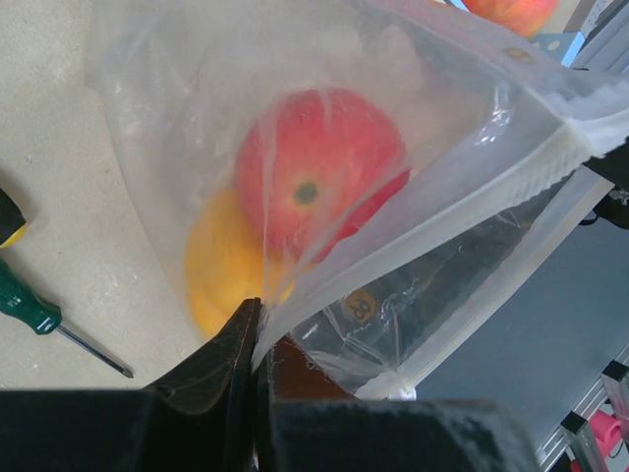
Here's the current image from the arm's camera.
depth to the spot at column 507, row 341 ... 55.2 centimetres
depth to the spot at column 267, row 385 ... 7.6 centimetres
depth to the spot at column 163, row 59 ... 26.0 centimetres
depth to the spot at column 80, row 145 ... 25.1 centimetres
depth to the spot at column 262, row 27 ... 27.0 centimetres
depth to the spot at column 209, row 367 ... 8.4 centimetres
